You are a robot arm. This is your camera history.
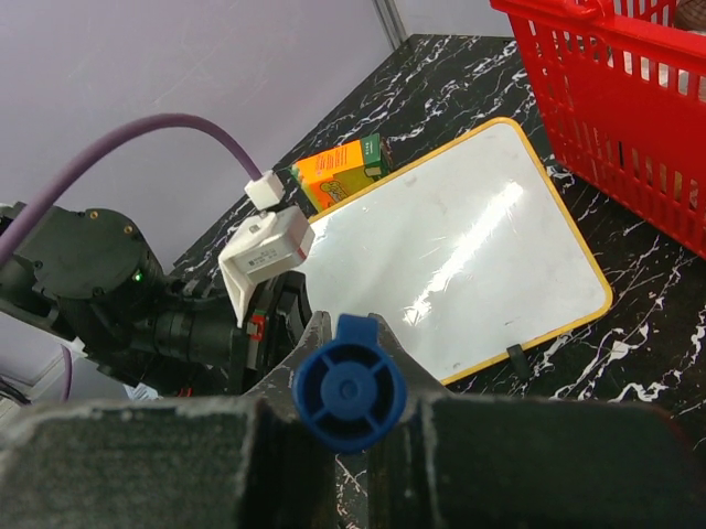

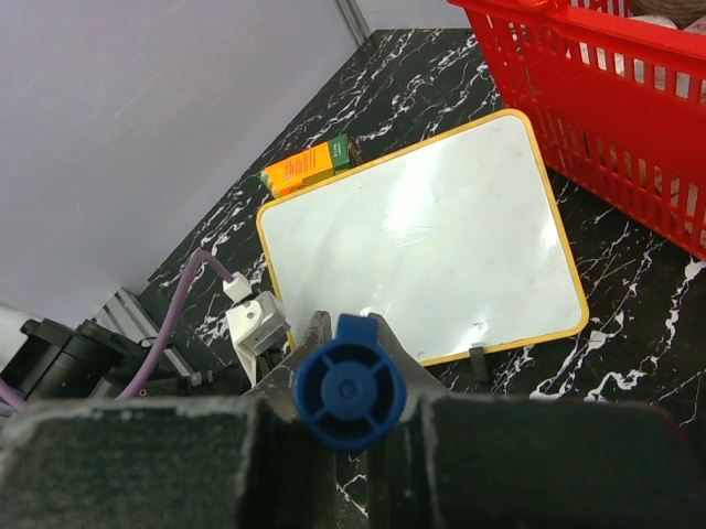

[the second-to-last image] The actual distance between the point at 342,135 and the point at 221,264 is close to 62 centimeters.
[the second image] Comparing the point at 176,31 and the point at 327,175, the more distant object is the point at 176,31.
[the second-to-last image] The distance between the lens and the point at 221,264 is 25 centimeters.
